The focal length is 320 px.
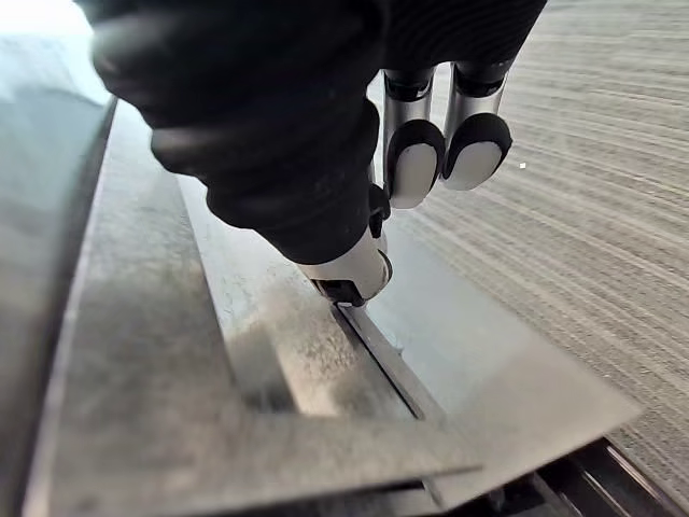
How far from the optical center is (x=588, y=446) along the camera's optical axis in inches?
4.44

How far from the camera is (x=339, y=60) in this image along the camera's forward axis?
0.044 meters

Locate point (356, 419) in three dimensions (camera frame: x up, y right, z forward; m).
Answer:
(-0.038, 0.005, 0.084)

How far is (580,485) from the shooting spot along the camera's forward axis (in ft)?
0.353

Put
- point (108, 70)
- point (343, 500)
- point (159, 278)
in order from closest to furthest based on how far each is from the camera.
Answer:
point (108, 70)
point (343, 500)
point (159, 278)

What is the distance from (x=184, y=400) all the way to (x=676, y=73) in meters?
0.278

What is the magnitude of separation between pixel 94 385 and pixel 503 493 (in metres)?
0.107

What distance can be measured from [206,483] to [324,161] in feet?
0.218

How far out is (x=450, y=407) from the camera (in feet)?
0.393

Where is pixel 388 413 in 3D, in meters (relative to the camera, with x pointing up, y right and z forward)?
(-0.039, 0.014, 0.089)

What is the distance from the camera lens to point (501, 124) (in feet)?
0.381

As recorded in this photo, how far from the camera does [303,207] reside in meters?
0.061

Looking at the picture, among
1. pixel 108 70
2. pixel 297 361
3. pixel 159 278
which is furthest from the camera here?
pixel 159 278

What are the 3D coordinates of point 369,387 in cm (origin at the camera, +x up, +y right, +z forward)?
(-3.3, 1.0, 9.3)

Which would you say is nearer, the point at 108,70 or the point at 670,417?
the point at 108,70

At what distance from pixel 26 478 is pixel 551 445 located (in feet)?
0.526

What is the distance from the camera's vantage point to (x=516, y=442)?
0.112 meters

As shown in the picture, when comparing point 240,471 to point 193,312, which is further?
point 193,312

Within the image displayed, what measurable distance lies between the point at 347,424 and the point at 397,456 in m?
0.014

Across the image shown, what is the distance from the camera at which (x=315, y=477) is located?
70 mm

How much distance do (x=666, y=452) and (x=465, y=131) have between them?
174 millimetres

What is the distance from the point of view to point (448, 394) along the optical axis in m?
0.123
